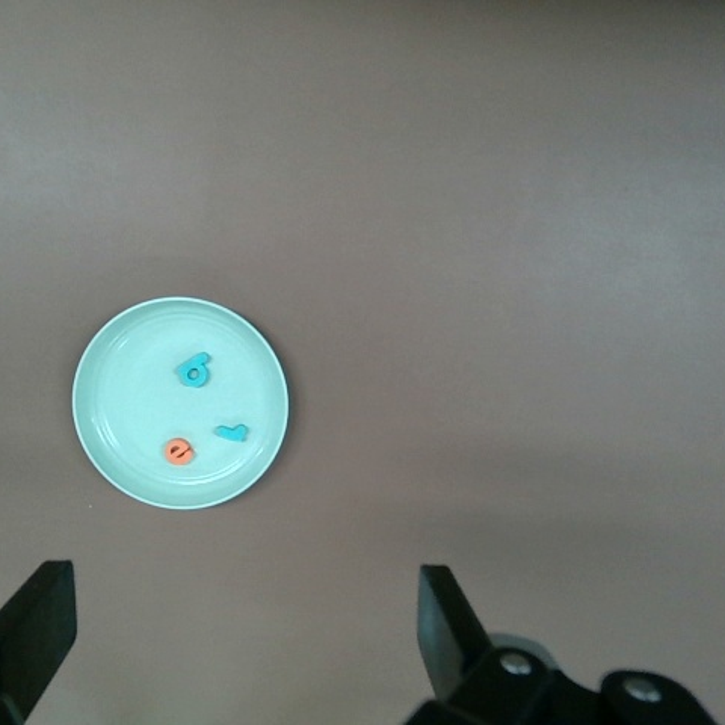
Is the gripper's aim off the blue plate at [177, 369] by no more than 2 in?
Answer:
no
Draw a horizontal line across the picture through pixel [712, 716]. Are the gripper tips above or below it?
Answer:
above
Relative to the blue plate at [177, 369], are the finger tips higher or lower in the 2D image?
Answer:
lower
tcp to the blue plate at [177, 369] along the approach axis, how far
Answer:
39 cm
